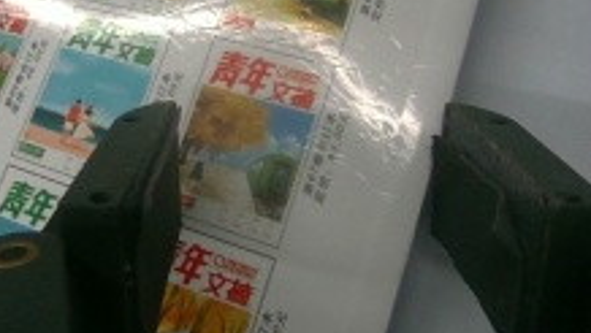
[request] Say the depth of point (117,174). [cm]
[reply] The depth is 7.5 centimetres.
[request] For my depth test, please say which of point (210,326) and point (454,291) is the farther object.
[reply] It would be point (454,291).
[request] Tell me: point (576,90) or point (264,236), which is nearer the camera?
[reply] I'd say point (264,236).
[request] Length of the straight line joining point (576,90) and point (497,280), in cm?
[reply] Around 5.6 centimetres.
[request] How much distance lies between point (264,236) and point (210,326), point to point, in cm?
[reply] Estimated: 1.7 centimetres.
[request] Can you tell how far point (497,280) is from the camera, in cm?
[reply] Around 8.0 centimetres.
